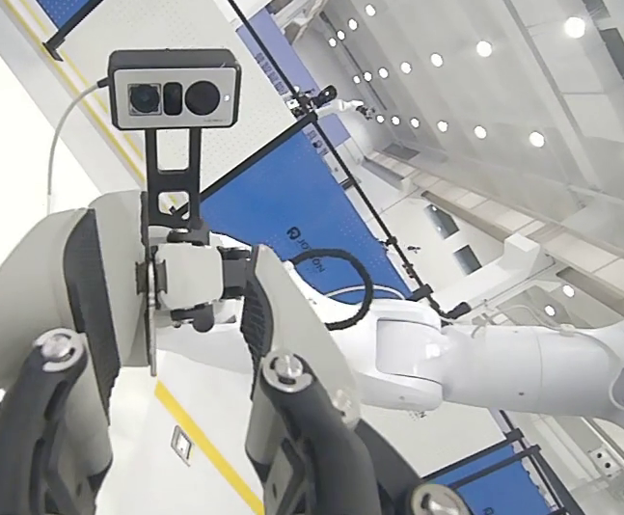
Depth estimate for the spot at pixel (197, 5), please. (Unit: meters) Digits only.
2.79
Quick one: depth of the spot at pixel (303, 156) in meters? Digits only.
3.05
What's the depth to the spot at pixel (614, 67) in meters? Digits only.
5.59
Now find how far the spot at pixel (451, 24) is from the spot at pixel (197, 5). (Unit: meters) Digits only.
4.93
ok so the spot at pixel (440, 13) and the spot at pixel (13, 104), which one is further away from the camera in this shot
spot at pixel (440, 13)
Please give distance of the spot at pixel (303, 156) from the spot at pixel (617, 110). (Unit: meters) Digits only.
4.37
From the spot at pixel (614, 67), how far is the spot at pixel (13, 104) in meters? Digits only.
6.42
